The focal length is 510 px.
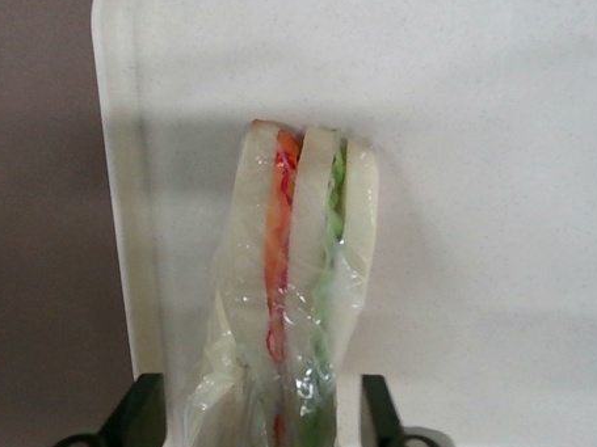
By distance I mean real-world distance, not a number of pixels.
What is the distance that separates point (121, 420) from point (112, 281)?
11.6cm

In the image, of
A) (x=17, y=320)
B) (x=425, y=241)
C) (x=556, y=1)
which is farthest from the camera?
(x=17, y=320)

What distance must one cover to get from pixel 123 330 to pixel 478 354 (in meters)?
0.160

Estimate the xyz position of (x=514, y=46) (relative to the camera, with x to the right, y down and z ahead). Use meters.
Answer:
(0.074, -0.061, 0.174)

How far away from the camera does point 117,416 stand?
0.127 metres

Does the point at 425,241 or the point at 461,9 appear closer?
the point at 461,9

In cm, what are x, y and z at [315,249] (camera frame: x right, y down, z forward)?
(0.6, 0.9, 17.1)

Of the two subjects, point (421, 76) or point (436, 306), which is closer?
point (421, 76)

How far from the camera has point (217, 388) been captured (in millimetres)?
162

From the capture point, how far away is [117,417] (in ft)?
0.415

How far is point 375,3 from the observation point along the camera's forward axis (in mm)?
176

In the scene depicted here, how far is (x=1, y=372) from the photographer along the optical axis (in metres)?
0.259

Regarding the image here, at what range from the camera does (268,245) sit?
171mm

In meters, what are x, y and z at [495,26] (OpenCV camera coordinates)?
(0.067, -0.067, 0.173)

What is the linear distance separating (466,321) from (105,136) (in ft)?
0.532

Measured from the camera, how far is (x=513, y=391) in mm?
215

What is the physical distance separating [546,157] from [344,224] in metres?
0.078

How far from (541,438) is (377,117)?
15.8 centimetres

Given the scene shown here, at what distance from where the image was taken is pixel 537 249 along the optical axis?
0.638 ft

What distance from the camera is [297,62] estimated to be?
186 millimetres

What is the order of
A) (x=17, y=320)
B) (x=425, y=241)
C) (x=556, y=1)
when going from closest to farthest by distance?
1. (x=556, y=1)
2. (x=425, y=241)
3. (x=17, y=320)

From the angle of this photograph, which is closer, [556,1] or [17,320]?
[556,1]

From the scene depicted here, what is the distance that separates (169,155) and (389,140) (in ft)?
0.283
